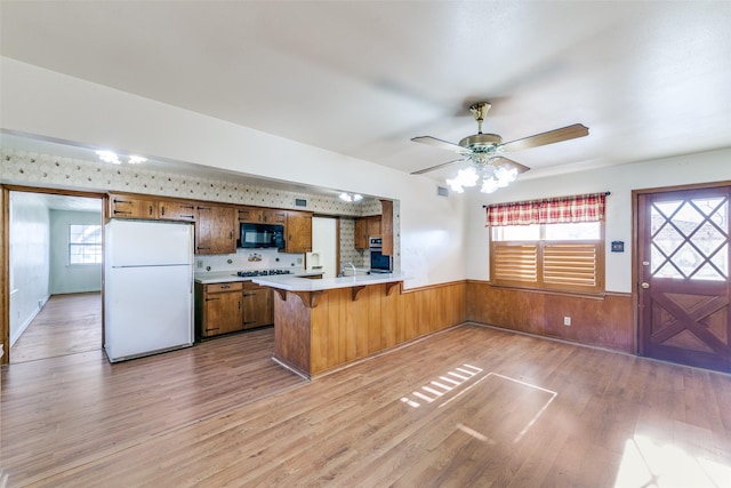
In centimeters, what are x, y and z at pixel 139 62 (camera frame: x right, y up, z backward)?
(-139, 112, -187)

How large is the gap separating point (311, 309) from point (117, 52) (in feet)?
8.35

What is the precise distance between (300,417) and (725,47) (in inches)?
146

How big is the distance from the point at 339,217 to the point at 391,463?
203 inches

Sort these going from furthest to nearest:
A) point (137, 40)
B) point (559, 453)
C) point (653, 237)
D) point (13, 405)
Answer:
point (653, 237) → point (13, 405) → point (559, 453) → point (137, 40)

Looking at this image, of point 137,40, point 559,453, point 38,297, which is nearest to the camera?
point 137,40

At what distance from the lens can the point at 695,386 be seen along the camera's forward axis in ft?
10.2

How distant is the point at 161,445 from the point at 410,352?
2832 millimetres

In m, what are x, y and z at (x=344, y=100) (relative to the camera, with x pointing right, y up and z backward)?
(-0.16, 1.10, -2.33)

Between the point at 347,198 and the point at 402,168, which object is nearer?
the point at 402,168

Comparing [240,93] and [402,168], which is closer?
[240,93]

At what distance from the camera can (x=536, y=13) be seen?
4.75 feet

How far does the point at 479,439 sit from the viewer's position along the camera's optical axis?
2.28 metres

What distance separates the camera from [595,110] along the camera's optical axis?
2.50 metres

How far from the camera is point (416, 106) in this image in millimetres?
2422

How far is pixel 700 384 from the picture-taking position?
125 inches

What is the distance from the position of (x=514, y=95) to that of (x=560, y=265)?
3335 millimetres

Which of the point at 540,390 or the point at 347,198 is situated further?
the point at 347,198

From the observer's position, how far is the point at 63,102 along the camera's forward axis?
2021mm

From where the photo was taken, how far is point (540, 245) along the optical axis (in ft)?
15.7

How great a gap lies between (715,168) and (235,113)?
5.26 m

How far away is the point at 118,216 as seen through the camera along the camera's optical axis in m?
4.16

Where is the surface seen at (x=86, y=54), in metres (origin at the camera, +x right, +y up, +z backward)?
(-1.66, 1.12, -1.80)
